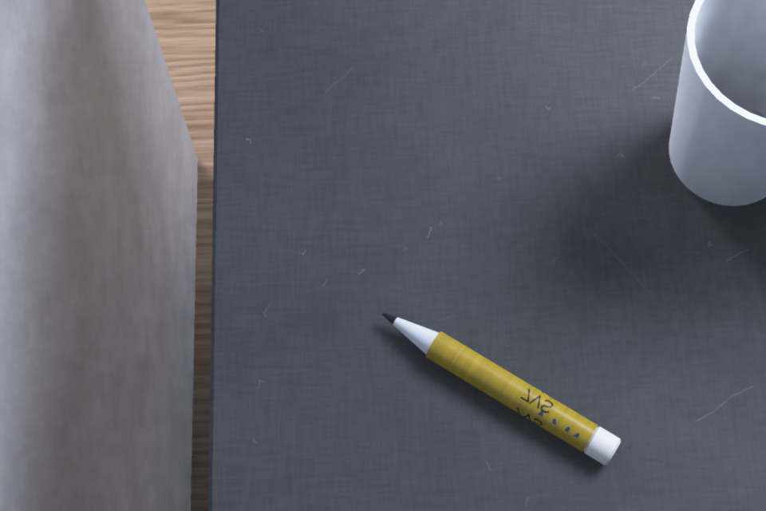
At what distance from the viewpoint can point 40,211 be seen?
32.77 inches

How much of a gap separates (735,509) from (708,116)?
171mm

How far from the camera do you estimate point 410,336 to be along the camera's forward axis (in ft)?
1.89

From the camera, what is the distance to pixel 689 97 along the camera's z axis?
0.54 m

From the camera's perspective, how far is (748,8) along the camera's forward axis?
0.56 m

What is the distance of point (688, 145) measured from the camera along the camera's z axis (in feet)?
1.89

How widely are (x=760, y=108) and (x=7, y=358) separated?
0.44 meters

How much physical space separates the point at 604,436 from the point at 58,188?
1.561 feet

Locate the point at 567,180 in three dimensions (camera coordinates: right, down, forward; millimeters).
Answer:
(89, -36, 614)

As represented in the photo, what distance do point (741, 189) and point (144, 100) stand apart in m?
0.76

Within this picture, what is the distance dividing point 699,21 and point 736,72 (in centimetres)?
6.9

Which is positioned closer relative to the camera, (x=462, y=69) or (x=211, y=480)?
(x=211, y=480)

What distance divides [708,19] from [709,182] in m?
0.08

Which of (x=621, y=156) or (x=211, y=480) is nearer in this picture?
(x=211, y=480)

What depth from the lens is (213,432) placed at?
0.57 meters

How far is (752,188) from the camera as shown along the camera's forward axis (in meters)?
0.58

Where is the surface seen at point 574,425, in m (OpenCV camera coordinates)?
(0.083, 0.074, 0.555)

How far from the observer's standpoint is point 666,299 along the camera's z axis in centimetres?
59.1

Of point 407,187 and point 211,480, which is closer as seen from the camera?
point 211,480

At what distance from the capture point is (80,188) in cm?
94.9

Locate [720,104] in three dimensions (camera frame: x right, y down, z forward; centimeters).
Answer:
(13.7, -6.1, 51.7)
